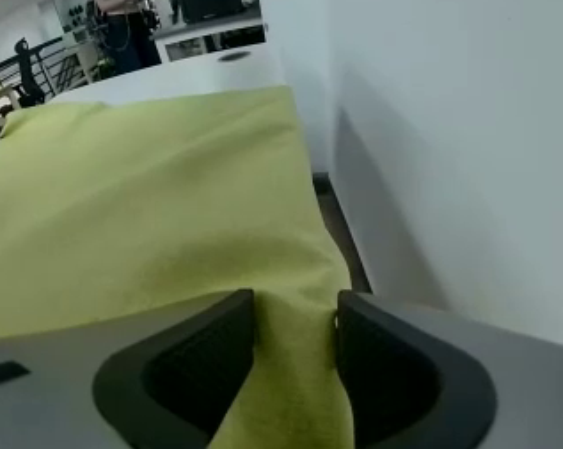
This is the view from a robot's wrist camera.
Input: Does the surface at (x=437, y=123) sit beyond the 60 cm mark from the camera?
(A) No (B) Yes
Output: A
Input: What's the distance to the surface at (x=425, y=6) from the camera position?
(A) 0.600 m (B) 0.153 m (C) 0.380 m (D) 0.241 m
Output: D
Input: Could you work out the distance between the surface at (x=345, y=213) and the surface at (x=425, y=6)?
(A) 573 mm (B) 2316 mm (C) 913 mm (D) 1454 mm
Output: C
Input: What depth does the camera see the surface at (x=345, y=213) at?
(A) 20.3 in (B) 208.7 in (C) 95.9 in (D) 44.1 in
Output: D
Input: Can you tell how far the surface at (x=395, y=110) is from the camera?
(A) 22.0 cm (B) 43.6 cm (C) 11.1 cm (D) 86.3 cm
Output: B
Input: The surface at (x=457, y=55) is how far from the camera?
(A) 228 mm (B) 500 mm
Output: A
